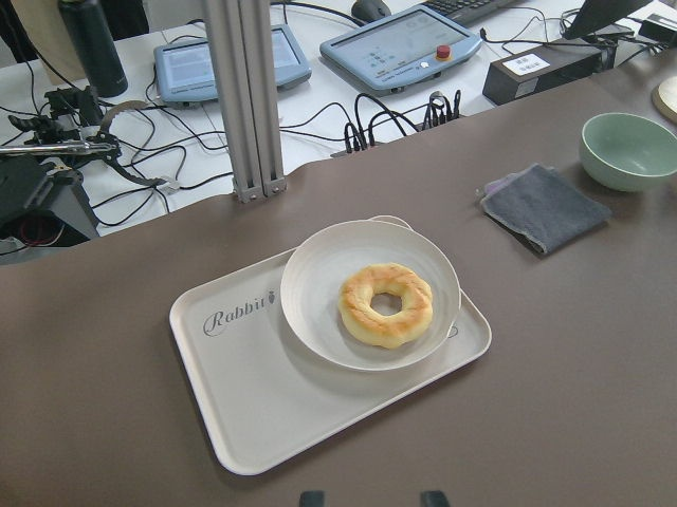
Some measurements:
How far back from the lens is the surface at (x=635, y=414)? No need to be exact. 488 mm.
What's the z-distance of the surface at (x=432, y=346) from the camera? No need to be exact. The camera is 515 mm from the surface at (x=432, y=346).
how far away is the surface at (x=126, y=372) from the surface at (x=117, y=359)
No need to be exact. About 19 mm.
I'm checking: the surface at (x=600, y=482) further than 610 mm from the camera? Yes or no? No.
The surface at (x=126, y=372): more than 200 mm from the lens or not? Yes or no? Yes.
